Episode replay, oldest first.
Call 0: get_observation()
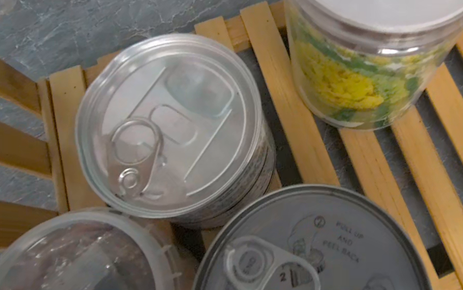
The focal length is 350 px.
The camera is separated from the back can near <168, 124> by 15.6 centimetres.
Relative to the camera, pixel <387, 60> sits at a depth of 12.0 centimetres.
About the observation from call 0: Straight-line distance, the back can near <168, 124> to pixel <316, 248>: 8.1 centimetres.
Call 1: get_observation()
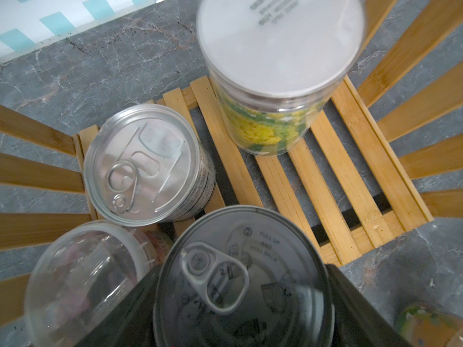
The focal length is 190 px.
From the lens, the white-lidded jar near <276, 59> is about 9.1 centimetres away.
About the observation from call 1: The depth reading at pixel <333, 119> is 19.5 centimetres.
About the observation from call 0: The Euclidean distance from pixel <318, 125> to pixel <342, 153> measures 2.2 centimetres.
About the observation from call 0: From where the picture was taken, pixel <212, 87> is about 15.5 centimetres away.
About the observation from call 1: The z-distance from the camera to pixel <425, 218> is 16.1 centimetres.
